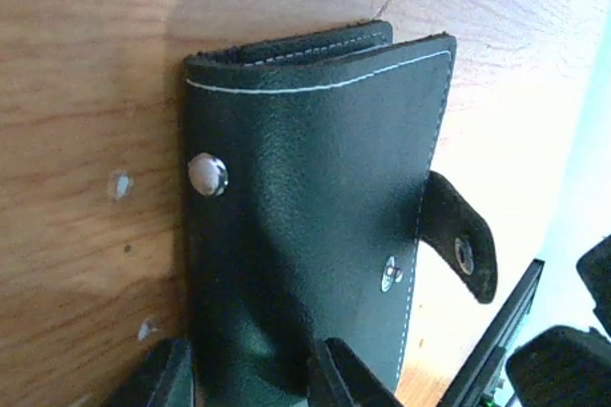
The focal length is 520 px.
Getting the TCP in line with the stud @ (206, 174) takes 0.006 m left and 0.040 m up.
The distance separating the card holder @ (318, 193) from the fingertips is 0.036 m.
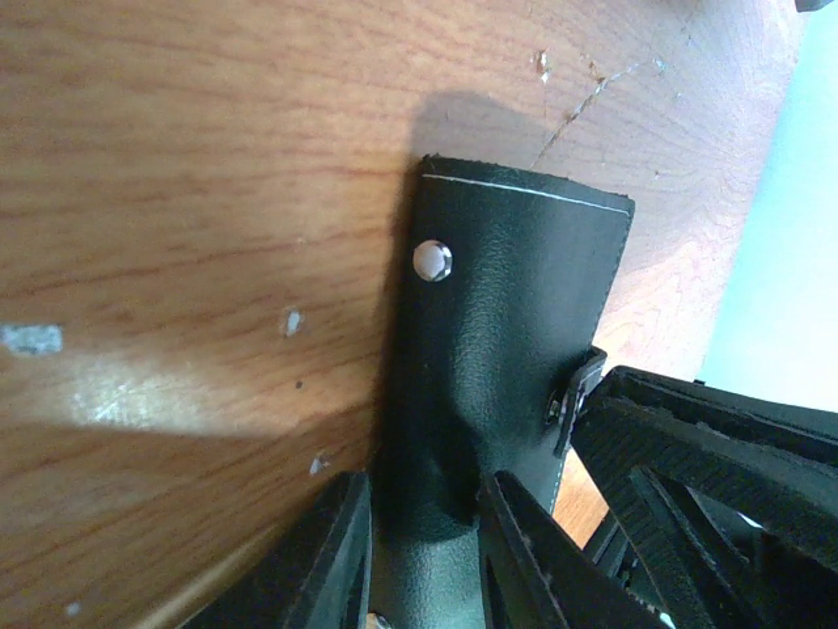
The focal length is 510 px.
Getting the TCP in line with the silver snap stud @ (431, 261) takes 0.001 m right and 0.045 m up.
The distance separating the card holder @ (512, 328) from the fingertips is 0.037 m.
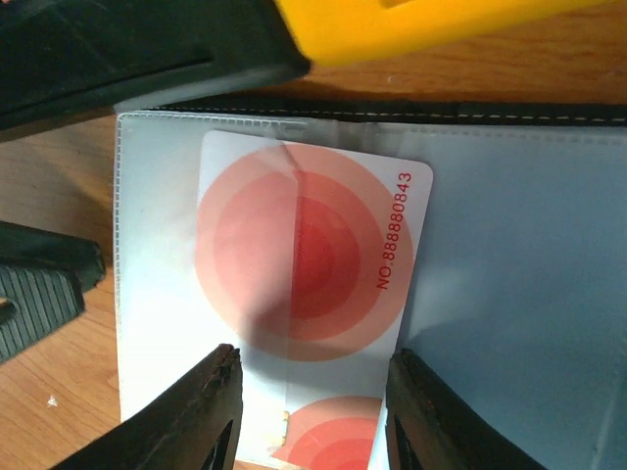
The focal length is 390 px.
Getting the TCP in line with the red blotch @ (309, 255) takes 0.003 m left and 0.025 m up.
